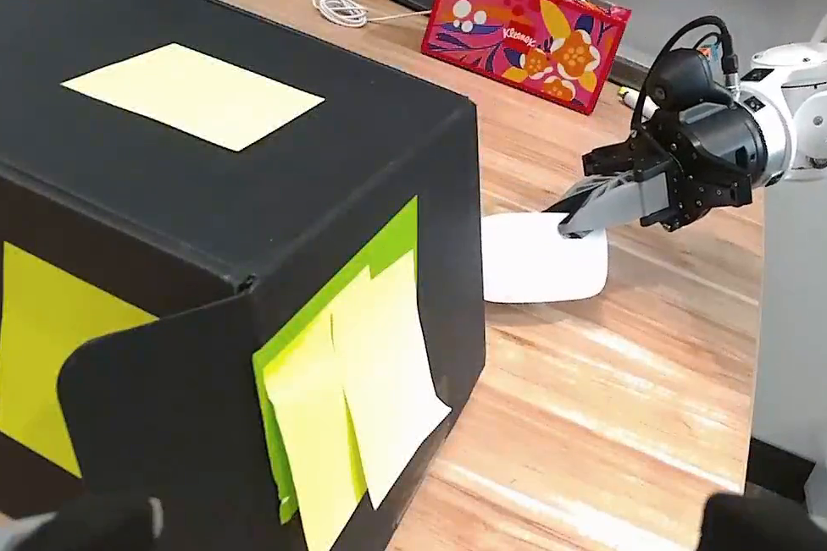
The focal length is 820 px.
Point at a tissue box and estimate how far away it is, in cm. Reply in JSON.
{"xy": [513, 30], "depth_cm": 97.4}
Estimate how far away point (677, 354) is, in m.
0.573
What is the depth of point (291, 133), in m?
0.313
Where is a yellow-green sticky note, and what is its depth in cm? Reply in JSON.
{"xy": [54, 310], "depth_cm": 25.0}
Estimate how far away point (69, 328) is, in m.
0.252
